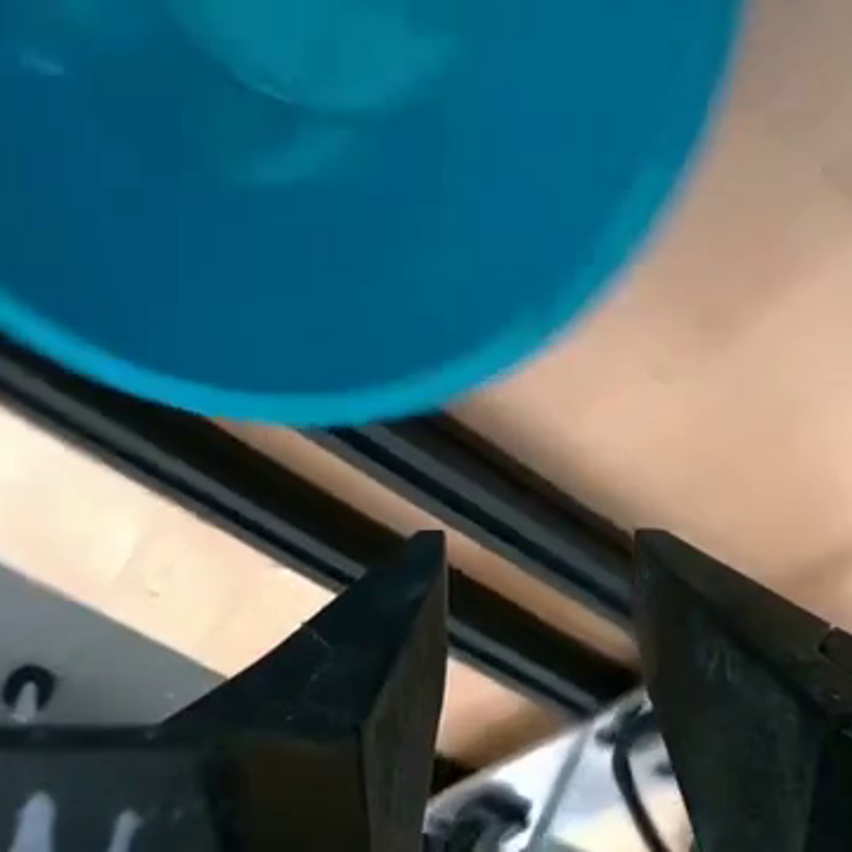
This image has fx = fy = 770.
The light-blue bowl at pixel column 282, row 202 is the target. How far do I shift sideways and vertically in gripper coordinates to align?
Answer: It's 6 centimetres left and 5 centimetres up in the gripper's frame.
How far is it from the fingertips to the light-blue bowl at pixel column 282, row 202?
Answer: I estimate 11 centimetres.
